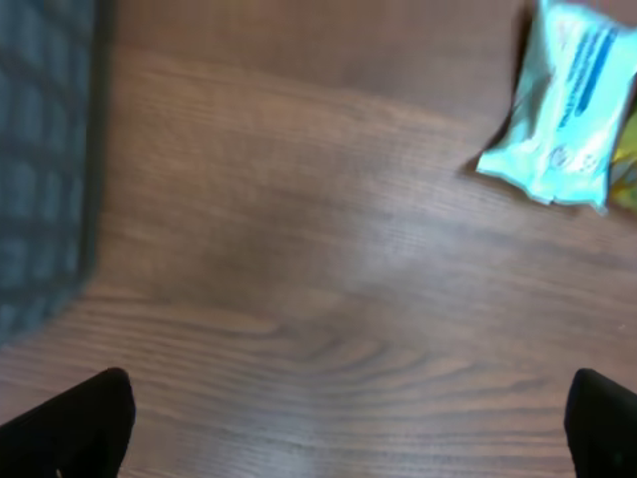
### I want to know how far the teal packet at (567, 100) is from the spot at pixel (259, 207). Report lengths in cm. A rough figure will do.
20

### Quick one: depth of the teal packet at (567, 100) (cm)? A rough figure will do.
25

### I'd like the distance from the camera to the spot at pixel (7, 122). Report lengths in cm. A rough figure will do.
22

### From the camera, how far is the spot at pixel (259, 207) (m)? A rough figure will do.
0.30

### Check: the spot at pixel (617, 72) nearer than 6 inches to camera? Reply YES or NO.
NO.

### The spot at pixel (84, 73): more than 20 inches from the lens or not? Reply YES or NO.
NO.

